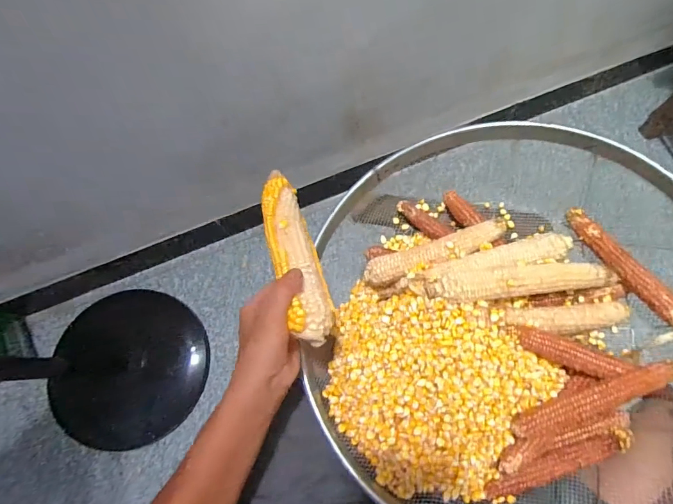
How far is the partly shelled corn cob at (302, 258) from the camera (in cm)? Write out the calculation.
Endpoints: (273, 171), (318, 346)
Actual size ≈ 20.5 cm
Apparent size = √((318 - 273)² + (346 - 171)²) = 181 px
Focal length ≈ 390 px
Depth = focal length · actual size / apparent size = 390 · 20.5 / 181 = 44.2 cm
